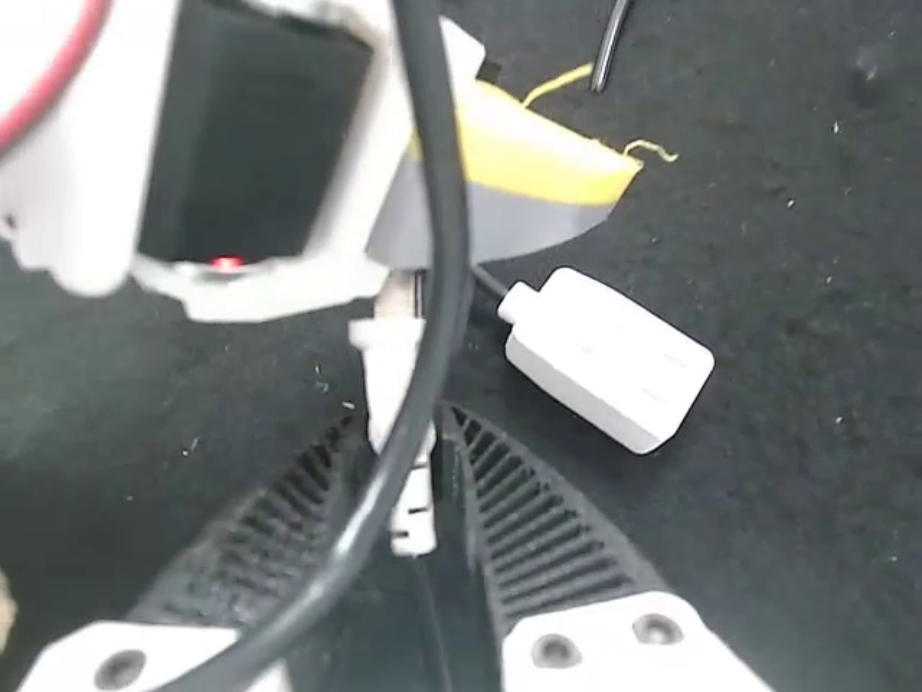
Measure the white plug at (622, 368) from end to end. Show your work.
Physical size ~ 5.5 cm
Edge pixels: (509, 293), (686, 411)
Apparent size = sqrt((686 - 509)**2 + (411 - 293)**2) = 213 px
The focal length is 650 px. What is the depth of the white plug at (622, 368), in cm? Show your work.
Depth = focal length * physical size / apparent size = 650 * 5.5 / 213 = 16.8 cm
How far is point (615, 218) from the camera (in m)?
0.206
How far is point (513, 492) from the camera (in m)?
0.103
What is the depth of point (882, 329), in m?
0.194
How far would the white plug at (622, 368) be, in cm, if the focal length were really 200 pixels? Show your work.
Depth = focal length * physical size / apparent size = 200 * 5.5 / 213 = 5.2 cm
